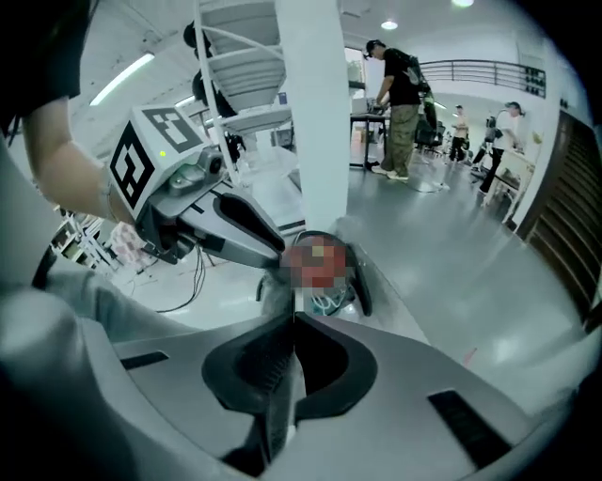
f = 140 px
Question: Going by depth from the camera, is point (402,240) the nearer one relative to point (417,167)?
Answer: yes

Question: How far does the camera sit from point (424,205), in millimetres? Digits only.
Answer: 980

Question: Guess how far point (273,185) is from the lens. In millimetres, please. Digits only.
Answer: 2150

Question: Tell me if point (385,219) is nearer to the camera than 2000 millimetres.
Answer: yes

Question: camera to point (390,219) distance pls
In millimetres, please. Digits only.
Answer: 921

